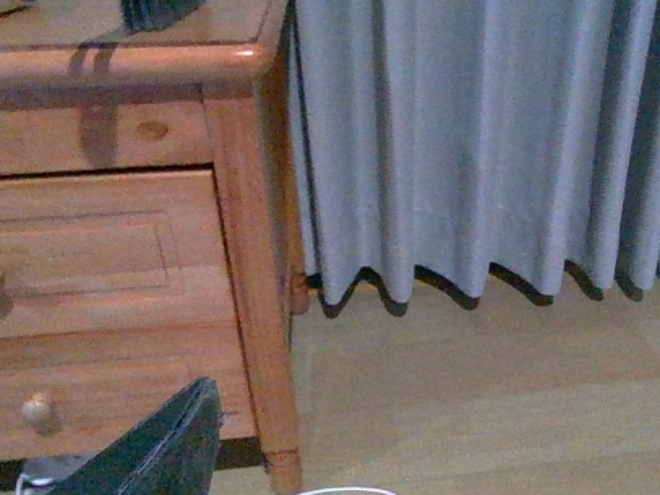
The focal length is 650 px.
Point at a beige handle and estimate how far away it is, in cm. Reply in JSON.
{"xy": [38, 411], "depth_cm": 55.0}
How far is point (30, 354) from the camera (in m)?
0.552
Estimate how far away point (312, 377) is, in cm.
96.0
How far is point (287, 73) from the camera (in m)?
0.808
